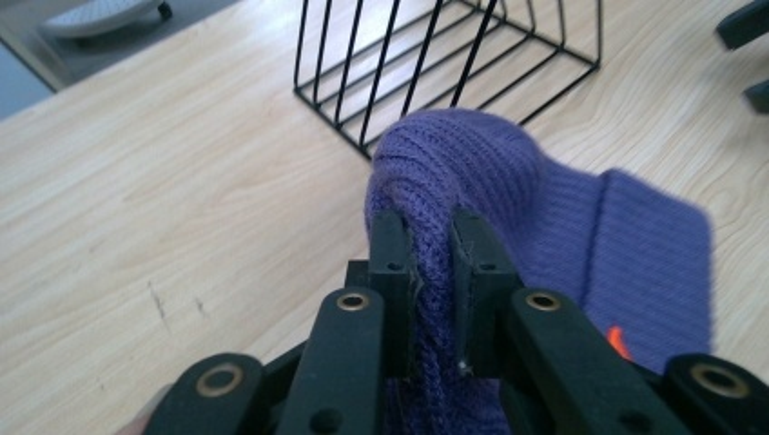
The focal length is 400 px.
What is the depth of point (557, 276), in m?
0.20
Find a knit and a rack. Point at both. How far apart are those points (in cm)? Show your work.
Knit: at (606, 241), depth ≈ 21.0 cm
Rack: at (396, 58), depth ≈ 34.2 cm
Offset across the image ≈ 18.6 cm
Depth offset = 34.2 − 21.0 = 13.2 cm
Total distance = √(offset across the image² + depth offset²) = √(18.6² + 13.2²) = 22.8 cm
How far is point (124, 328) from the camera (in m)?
0.23
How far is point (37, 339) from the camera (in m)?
0.23
